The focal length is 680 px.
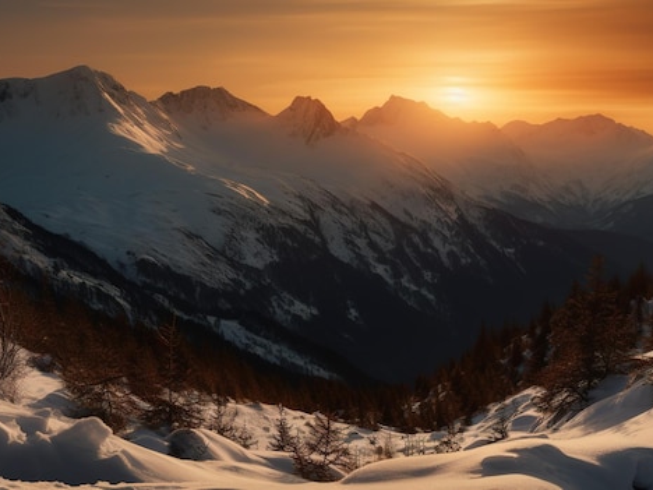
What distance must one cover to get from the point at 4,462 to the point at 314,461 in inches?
354

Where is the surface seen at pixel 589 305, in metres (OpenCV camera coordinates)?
(13.82, 3.15, 35.95)

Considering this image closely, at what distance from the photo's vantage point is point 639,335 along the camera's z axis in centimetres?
4960

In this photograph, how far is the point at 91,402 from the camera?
87.2ft

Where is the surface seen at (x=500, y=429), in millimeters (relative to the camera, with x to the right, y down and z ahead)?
(9173, 9731, 36063)

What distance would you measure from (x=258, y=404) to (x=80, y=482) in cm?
3991

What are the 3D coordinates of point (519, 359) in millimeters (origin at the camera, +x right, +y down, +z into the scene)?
(20480, 12132, 72412)

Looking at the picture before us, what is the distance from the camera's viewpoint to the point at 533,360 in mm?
64772

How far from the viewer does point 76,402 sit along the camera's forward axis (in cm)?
2741

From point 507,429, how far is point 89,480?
1193 inches

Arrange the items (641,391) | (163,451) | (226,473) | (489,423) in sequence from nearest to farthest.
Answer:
(226,473) < (163,451) < (641,391) < (489,423)

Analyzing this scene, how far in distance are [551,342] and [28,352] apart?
44.8m

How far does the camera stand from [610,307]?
113 ft

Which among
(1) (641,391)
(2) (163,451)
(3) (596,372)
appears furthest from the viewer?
(3) (596,372)

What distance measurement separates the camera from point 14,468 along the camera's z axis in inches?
503

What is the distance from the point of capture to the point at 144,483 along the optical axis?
12.2 metres

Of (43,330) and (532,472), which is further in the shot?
(43,330)

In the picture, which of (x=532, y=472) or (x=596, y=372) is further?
(x=596, y=372)

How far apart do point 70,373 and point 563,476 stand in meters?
24.0

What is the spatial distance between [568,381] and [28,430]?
85.3 feet

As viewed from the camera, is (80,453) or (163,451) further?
(163,451)

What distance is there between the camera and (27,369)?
37.4 metres

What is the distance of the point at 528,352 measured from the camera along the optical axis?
72552mm
